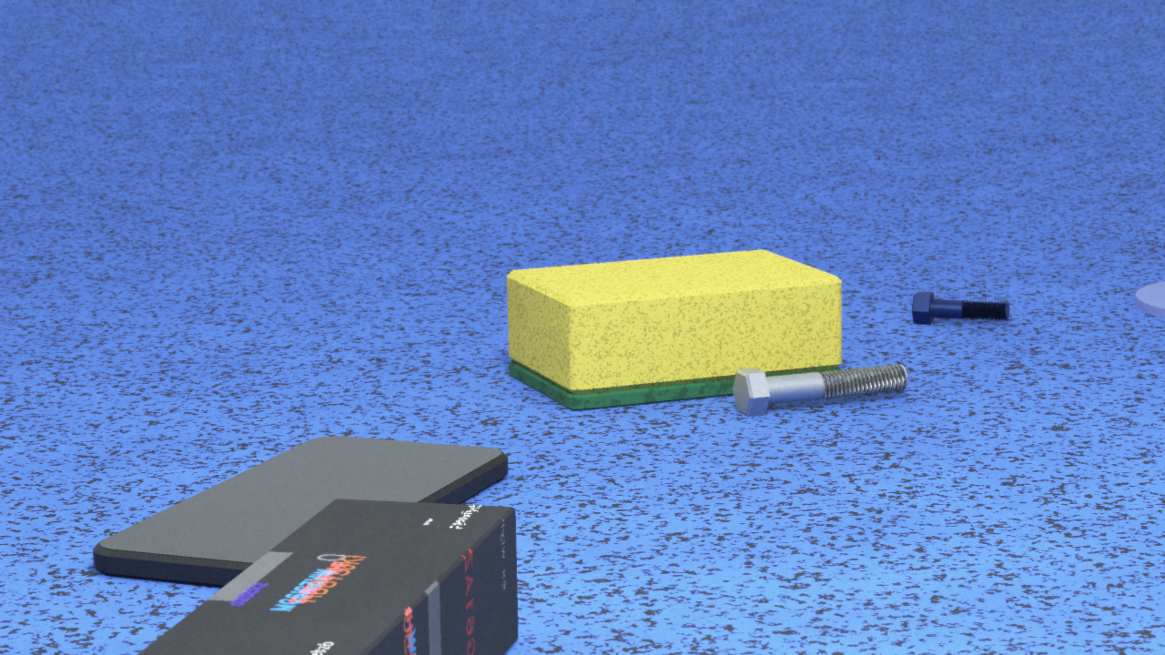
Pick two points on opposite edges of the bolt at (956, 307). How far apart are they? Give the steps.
Actual size ~ 3.9 cm
Endpoints: (912, 307), (1008, 307)
Size in pixels = 1008 - 912 = 96 px
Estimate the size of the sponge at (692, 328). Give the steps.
Actual size ~ 12.5 cm
Endpoints: (509, 343), (841, 316)
Size in pixels = sqrt((841 - 509)**2 + (343 - 316)**2) = 333 px
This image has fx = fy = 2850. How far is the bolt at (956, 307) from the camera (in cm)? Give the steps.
Distance = focal length * actual size / size in pixels = 2850 * 3.9 / 96 = 115.8 cm
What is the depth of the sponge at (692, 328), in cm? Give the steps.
Distance = focal length * actual size / size in pixels = 2850 * 12.5 / 333 = 107.0 cm
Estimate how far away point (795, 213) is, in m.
1.458
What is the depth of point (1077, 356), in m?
1.099
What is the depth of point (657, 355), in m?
1.026
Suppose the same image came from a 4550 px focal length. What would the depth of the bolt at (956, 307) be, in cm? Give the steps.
Distance = focal length * actual size / size in pixels = 4550 * 3.9 / 96 = 184.8 cm
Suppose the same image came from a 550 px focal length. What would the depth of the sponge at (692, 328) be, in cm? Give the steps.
Distance = focal length * actual size / size in pixels = 550 * 12.5 / 333 = 20.6 cm
